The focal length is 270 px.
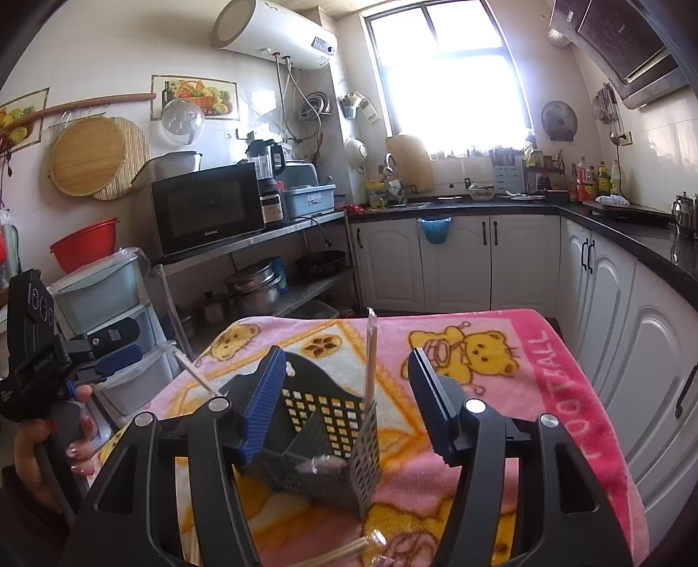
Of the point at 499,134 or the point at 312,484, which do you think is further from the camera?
the point at 499,134

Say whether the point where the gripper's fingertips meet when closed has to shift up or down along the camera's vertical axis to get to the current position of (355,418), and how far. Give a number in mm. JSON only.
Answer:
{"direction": "down", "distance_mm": 92}

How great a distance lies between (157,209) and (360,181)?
5.125 ft

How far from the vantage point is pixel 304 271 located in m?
1.538

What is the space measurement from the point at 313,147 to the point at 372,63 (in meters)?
0.956

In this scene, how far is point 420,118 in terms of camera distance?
68.87 inches

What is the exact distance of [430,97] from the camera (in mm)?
1640

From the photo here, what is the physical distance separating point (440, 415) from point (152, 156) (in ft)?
4.525

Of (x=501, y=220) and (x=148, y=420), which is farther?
(x=501, y=220)

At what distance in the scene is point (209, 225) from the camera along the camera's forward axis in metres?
0.801

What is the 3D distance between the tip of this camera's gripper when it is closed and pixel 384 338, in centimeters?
42.7

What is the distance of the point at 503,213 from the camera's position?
1166 mm

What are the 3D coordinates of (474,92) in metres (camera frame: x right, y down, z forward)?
(0.970, -1.468, 1.452)

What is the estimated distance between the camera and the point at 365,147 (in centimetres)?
191.9

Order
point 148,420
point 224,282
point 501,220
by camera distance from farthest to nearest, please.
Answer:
1. point 501,220
2. point 224,282
3. point 148,420

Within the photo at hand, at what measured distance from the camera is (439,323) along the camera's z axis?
0.556 m

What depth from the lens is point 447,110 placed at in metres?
1.615

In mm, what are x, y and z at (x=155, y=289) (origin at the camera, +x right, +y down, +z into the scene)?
(-700, 11, 801)

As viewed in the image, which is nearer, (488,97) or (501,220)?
(501,220)

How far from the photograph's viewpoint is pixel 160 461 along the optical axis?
54 mm

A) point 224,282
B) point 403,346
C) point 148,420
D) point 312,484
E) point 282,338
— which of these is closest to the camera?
point 148,420

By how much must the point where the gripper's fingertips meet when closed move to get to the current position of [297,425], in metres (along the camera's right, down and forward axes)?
(-0.057, 0.123, 0.148)

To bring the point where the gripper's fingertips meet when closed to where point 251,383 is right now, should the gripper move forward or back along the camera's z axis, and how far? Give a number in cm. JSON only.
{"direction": "back", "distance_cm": 4.0}

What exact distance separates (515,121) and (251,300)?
2079 millimetres

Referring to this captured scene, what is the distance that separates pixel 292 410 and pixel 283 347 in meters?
0.317

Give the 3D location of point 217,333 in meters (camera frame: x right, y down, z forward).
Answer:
(-0.536, 0.191, 1.012)

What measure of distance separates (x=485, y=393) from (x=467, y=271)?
117.1cm
